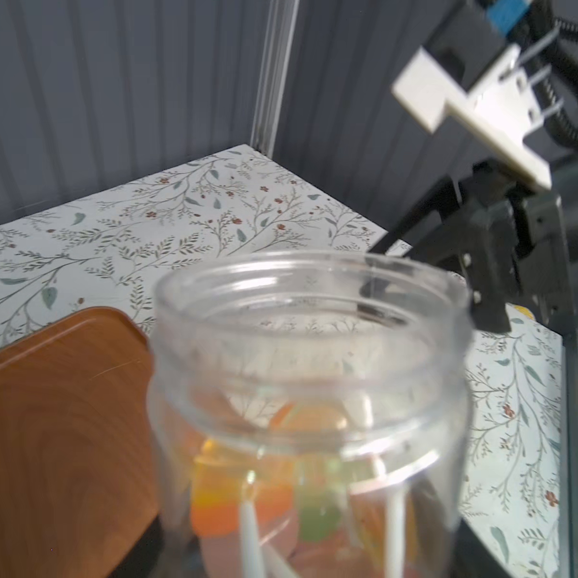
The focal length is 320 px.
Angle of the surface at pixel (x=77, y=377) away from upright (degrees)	89
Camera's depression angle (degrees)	45
